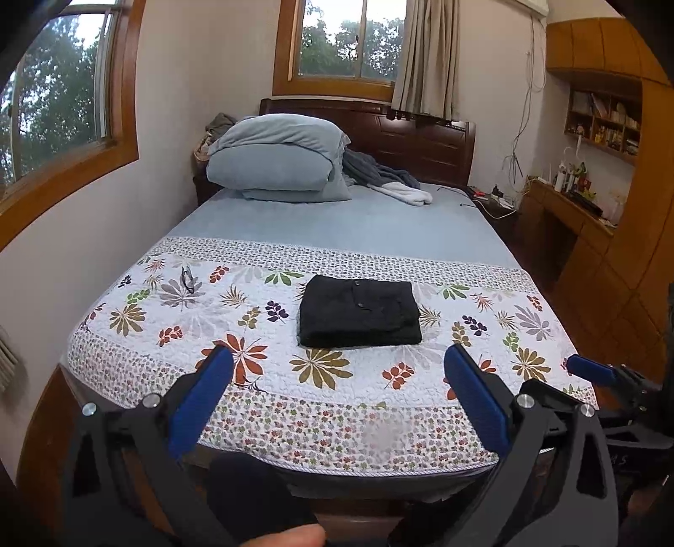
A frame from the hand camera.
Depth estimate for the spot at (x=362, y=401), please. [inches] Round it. 21
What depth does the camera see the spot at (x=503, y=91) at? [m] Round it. 1.50
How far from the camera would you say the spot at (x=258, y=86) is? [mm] 1702
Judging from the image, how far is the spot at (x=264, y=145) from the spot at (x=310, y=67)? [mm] 1172
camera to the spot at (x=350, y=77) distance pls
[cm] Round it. 169
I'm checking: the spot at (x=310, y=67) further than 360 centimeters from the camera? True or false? false
